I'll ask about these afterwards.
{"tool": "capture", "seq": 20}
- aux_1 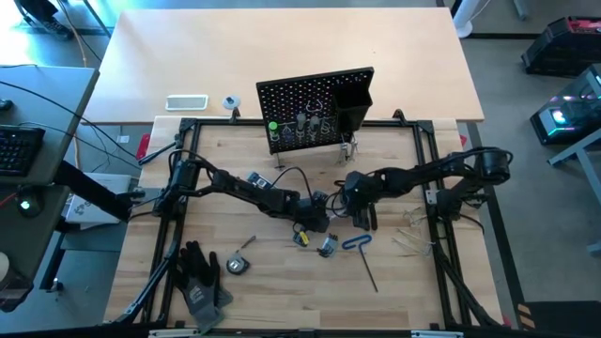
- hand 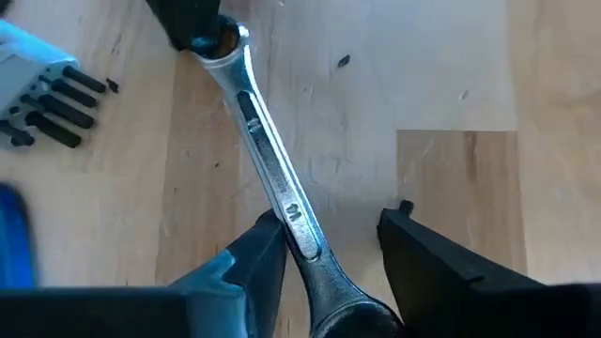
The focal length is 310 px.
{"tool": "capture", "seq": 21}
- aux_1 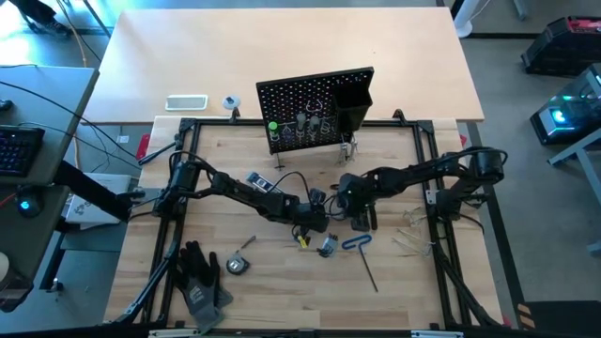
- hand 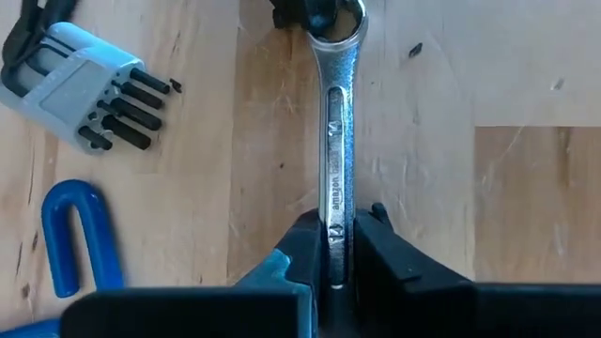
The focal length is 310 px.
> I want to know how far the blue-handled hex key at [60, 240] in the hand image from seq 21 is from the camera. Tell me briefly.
11.7 centimetres, roughly.
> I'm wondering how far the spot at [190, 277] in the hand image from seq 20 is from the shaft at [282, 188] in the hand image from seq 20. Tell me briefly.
Straight line: 3.6 centimetres.
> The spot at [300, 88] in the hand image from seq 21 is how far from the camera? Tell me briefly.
Somewhere near 10.8 centimetres.
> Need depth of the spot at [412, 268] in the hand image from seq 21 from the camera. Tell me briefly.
Its depth is about 6.4 centimetres.
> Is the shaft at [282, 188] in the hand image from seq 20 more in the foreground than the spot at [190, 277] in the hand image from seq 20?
no
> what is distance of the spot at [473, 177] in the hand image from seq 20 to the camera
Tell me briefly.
That's 9.5 centimetres.
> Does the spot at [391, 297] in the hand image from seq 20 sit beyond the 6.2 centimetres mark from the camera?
yes
